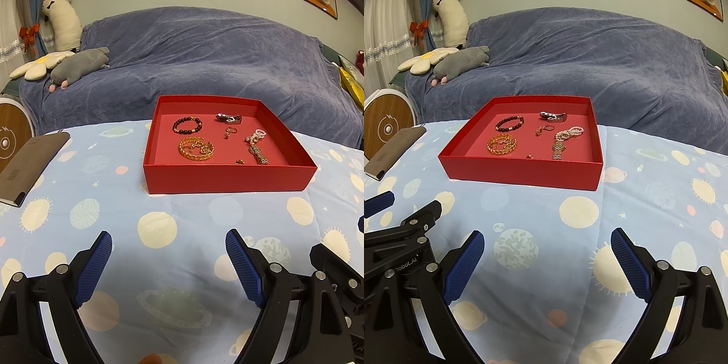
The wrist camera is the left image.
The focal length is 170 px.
[request] Is the red tray at (228, 178) at less than 29 centimeters from the camera?
[reply] yes
[request] Is the point at (262, 235) at less than 30 centimeters from the camera?
[reply] yes
[request] Is the brown pouch at (28, 165) at less than 50 centimeters from the camera?
[reply] yes
[request] Is the point at (223, 284) at less than 30 centimeters from the camera?
[reply] yes
[request] Is the point at (264, 252) at less than 7.2 centimeters from the camera?
[reply] no
[request] Is the blue cover at (210, 61) at less than 150 centimeters from the camera?
[reply] yes
[request] The point at (283, 205) and the point at (138, 138): which of them is farther from the lens?
[reply] I think the point at (138, 138).
